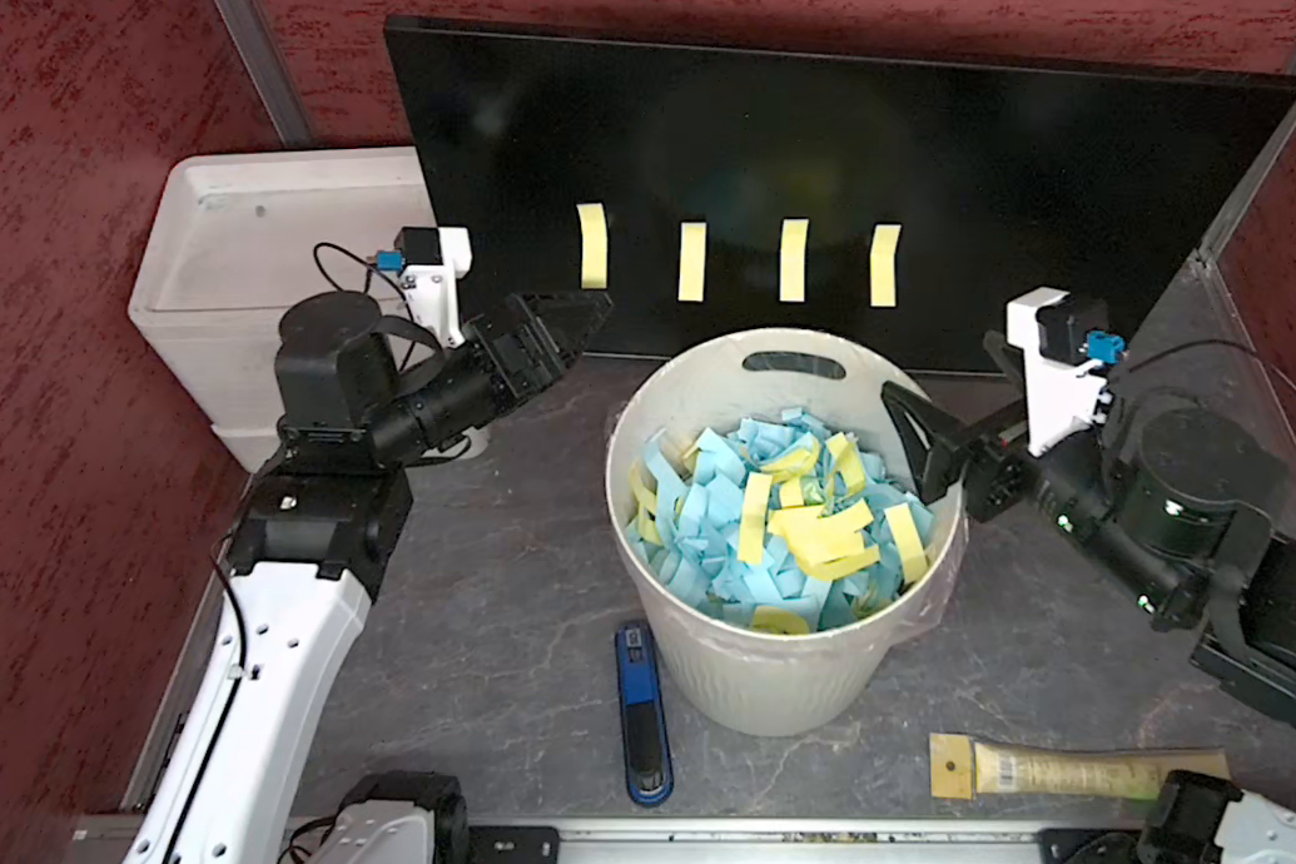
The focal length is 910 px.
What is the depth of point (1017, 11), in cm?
100.9
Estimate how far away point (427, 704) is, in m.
0.845
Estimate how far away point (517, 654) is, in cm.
87.3
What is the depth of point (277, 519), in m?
0.506
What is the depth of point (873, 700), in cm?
85.1
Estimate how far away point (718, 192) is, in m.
0.956
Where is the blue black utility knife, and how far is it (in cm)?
(639, 676), 83.0 cm
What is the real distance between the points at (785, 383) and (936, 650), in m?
0.318
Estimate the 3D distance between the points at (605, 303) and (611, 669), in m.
0.403
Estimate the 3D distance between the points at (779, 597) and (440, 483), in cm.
46.0
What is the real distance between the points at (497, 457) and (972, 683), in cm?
54.8
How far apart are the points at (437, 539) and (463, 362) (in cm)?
41.1
